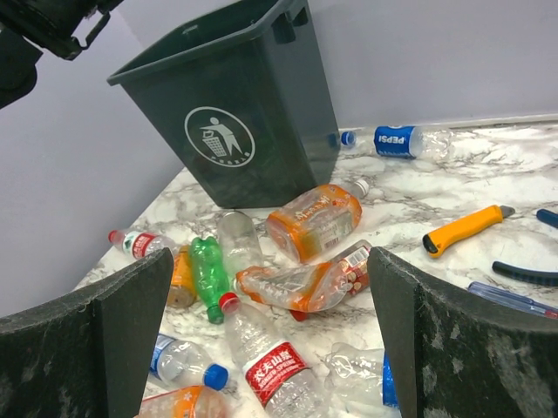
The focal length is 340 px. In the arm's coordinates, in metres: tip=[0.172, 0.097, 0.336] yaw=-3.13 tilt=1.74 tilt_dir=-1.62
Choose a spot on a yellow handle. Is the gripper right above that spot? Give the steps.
Yellow handle: at (475, 222)
Where the gripper would land: below the picture
Gap right in the picture ~ 0.188 m
Gap up in the picture ~ 0.263 m
Picture right, in the arm's axes = (cos(yaw), sin(yaw)) = (cos(-3.13), sin(-3.13)) = (-1.000, -0.012)
Picture up, in the arm's axes = (-sin(yaw), cos(yaw)) = (0.012, -1.000)
Move = gap right * picture right + gap up * picture up = 0.188 * (-1.000, -0.012) + 0.263 * (0.012, -1.000) = (-0.185, -0.265) m
Target = tip + move = (0.172, 0.097) + (-0.185, -0.265) = (-0.013, -0.168) m
Distance to move = sqrt((-0.185)**2 + (-0.265)**2) = 0.323 m
Lined up (within 0.02 m)? 0.323 >= 0.02, so no
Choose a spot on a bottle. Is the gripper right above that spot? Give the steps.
Bottle: at (289, 392)
Where the gripper would land: below the picture
Gap right in the picture ~ -0.093 m
Gap up in the picture ~ 0.063 m
Picture right, in the arm's axes = (cos(yaw), sin(yaw)) = (cos(-3.13), sin(-3.13)) = (-1.000, -0.012)
Picture up, in the arm's axes = (-sin(yaw), cos(yaw)) = (0.012, -1.000)
Move = gap right * picture right + gap up * picture up = -0.093 * (-1.000, -0.012) + 0.063 * (0.012, -1.000) = (0.094, -0.062) m
Target = tip + move = (0.172, 0.097) + (0.094, -0.062) = (0.266, 0.035) m
Distance to move = sqrt(0.094**2 + (-0.062)**2) = 0.113 m
Lined up (within 0.02 m)? 0.113 >= 0.02, so no
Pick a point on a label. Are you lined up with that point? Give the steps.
Label: at (268, 372)
Where the gripper would land: below the picture
Gap right in the picture ~ -0.119 m
Gap up in the picture ~ 0.088 m
Picture right, in the arm's axes = (cos(yaw), sin(yaw)) = (cos(-3.13), sin(-3.13)) = (-1.000, -0.012)
Picture up, in the arm's axes = (-sin(yaw), cos(yaw)) = (0.012, -1.000)
Move = gap right * picture right + gap up * picture up = -0.119 * (-1.000, -0.012) + 0.088 * (0.012, -1.000) = (0.120, -0.087) m
Target = tip + move = (0.172, 0.097) + (0.120, -0.087) = (0.292, 0.010) m
Distance to move = sqrt(0.120**2 + (-0.087)**2) = 0.148 m
Lined up (within 0.02 m)? 0.148 >= 0.02, so no
